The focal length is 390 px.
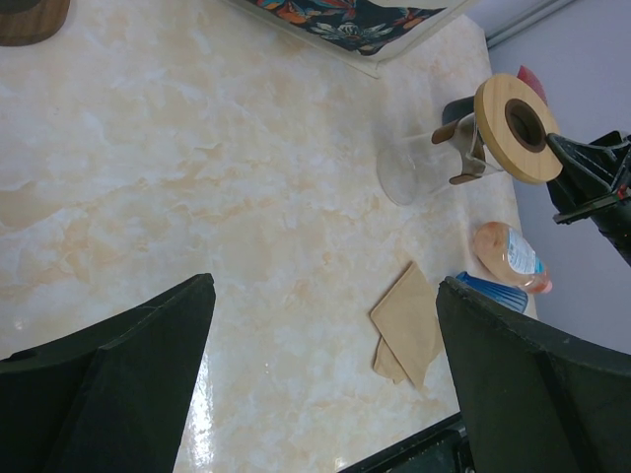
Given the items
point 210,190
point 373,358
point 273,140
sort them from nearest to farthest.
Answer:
point 210,190 < point 273,140 < point 373,358

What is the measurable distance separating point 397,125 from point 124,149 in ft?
1.20

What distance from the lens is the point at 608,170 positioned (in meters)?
0.40

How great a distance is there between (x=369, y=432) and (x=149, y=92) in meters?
0.39

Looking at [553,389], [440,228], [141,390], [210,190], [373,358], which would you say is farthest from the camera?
[440,228]

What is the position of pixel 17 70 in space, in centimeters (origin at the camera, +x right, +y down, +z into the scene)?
(-20.5, -11.3, 25.8)

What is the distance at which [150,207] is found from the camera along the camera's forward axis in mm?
299

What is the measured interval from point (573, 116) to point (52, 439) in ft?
2.97

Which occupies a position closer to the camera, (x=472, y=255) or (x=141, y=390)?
(x=141, y=390)

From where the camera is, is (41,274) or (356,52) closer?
(41,274)

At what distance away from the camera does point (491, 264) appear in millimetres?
599

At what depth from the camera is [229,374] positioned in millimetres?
315

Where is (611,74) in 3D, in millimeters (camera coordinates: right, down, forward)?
(532, -298, 696)

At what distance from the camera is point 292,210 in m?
0.39

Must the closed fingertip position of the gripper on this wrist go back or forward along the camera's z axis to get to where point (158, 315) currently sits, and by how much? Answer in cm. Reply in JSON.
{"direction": "back", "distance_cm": 4.7}

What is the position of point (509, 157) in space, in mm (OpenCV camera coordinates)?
(175, -74, 355)

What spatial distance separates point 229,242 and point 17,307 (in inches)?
6.04

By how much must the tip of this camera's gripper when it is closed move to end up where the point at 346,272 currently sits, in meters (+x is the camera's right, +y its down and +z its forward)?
(0.027, 0.019, 0.273)

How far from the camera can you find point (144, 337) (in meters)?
0.09

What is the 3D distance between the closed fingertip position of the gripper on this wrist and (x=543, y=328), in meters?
0.08

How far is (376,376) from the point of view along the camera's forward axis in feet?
1.39

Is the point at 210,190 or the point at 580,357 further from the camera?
the point at 210,190

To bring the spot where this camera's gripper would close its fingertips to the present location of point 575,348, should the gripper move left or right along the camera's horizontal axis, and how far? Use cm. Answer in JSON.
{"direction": "right", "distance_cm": 5.2}

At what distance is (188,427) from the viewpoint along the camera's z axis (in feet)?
0.94

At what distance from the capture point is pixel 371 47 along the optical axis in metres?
0.44

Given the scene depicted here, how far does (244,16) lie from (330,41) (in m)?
0.10

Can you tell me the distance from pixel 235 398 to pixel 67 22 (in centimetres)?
31.7
